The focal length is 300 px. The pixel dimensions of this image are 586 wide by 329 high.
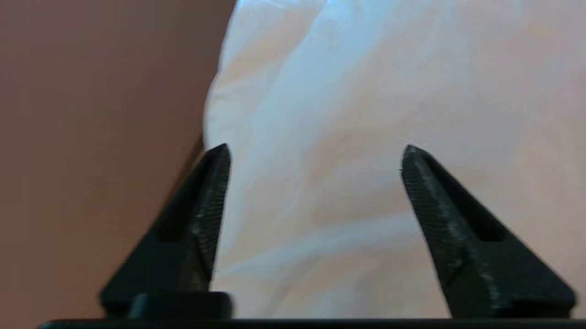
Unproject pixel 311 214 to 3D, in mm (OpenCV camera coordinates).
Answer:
(17, 48, 298)

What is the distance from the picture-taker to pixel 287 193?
0.31m

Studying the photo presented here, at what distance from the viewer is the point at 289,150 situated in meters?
0.32

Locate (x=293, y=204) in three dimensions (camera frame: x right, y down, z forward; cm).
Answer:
(-0.1, 3.9, 30.8)

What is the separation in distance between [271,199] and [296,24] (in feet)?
0.68

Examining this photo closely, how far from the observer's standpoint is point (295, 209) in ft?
1.00

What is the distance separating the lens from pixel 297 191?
308 mm

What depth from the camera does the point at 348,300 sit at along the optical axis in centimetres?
27.4

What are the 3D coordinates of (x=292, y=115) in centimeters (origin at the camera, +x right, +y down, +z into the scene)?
(-0.2, -5.6, 32.3)

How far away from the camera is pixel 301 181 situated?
1.007ft

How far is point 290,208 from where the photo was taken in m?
0.31

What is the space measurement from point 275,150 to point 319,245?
11.2cm

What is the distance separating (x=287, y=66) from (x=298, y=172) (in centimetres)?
12.6

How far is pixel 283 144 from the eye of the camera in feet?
1.06

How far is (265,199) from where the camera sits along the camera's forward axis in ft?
1.07
